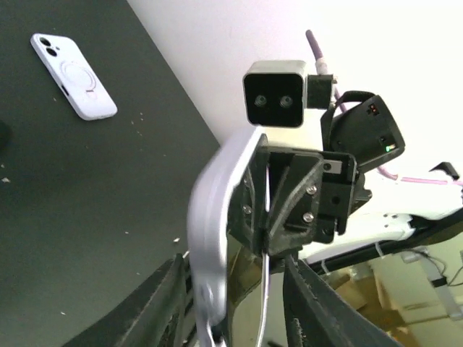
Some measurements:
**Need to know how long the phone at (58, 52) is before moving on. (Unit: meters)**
about 0.152 m

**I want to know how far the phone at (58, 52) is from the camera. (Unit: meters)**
about 0.443 m

